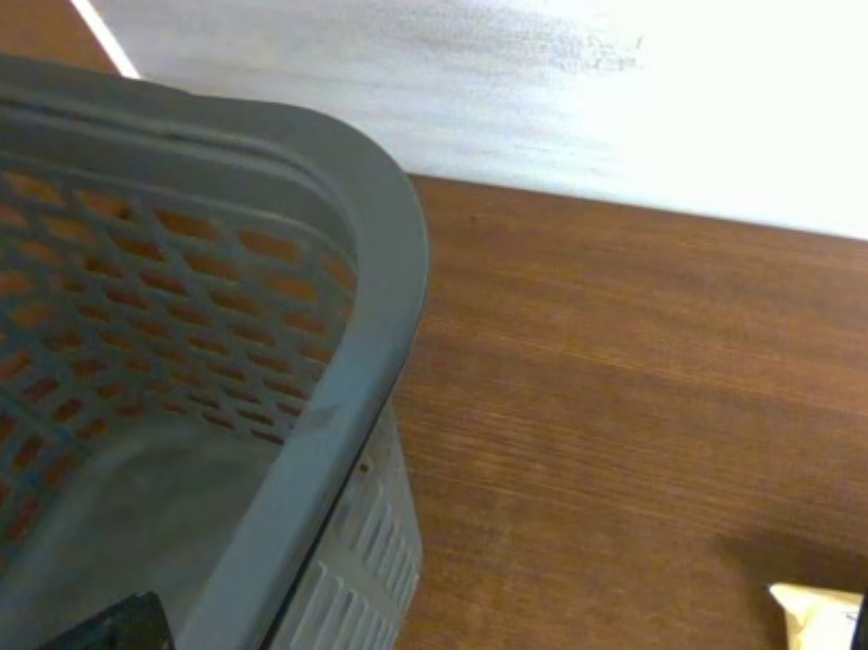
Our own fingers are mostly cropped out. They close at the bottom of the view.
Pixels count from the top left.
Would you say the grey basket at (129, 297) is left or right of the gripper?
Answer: left
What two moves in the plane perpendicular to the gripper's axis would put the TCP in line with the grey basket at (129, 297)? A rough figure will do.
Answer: left 183 mm and down 34 mm
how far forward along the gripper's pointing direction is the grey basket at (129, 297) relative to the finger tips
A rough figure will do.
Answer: 237 mm
